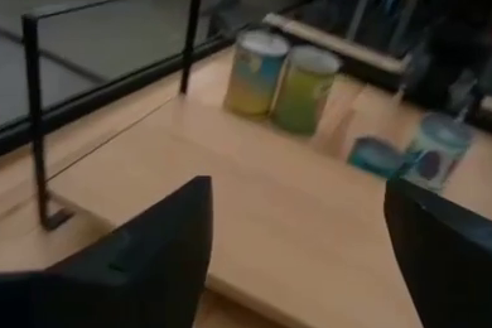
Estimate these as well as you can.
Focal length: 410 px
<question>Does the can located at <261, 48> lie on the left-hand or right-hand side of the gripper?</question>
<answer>Left</answer>
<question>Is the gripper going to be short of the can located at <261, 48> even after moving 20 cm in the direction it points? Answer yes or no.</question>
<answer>Yes</answer>
